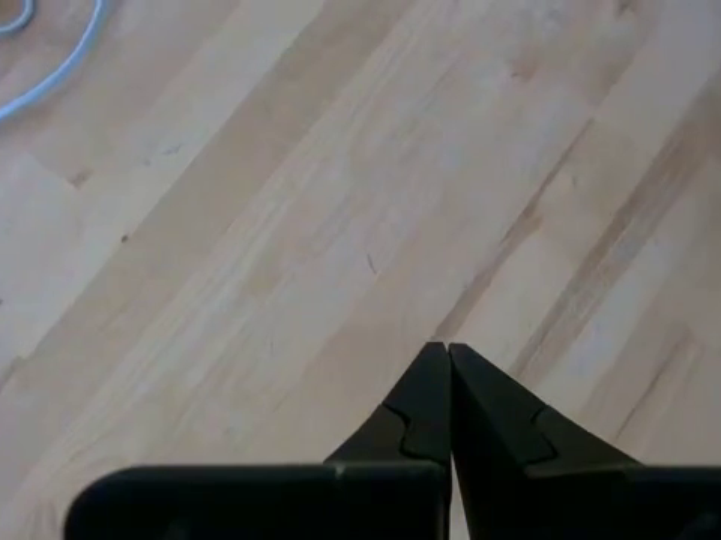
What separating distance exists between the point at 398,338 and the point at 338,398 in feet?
0.163

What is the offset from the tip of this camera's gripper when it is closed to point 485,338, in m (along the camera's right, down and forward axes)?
(0.056, 0.020, 0.176)

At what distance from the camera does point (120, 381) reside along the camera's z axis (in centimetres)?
30.0

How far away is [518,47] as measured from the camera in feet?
1.025

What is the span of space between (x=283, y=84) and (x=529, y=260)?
0.194m

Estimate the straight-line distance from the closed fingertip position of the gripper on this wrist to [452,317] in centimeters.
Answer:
18.3

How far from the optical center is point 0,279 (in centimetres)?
31.7

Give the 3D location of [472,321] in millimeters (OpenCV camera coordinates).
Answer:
(67, 31, 286)

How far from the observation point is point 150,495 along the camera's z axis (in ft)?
0.122

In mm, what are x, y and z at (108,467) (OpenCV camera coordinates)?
(-146, 115, 292)

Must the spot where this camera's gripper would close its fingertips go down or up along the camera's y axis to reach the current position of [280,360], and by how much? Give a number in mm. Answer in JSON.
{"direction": "down", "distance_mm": 34}

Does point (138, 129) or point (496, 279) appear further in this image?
point (138, 129)

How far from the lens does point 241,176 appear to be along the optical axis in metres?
0.314

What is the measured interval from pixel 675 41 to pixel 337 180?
241 millimetres

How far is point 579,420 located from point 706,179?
171 millimetres

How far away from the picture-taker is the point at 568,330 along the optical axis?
0.280 metres

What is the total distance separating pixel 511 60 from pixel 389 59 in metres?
0.080

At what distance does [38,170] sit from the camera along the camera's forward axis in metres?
0.327

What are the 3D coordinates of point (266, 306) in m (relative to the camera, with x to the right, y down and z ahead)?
(-0.056, 0.022, 0.299)

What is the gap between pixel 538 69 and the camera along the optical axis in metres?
0.309

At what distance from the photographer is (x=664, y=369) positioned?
0.271m

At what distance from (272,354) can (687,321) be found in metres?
0.249

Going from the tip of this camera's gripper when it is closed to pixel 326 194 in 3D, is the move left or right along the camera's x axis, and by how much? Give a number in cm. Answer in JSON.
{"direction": "left", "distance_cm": 3.9}

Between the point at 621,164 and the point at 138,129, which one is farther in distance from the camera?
the point at 138,129

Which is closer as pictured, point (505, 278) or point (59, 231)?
point (505, 278)
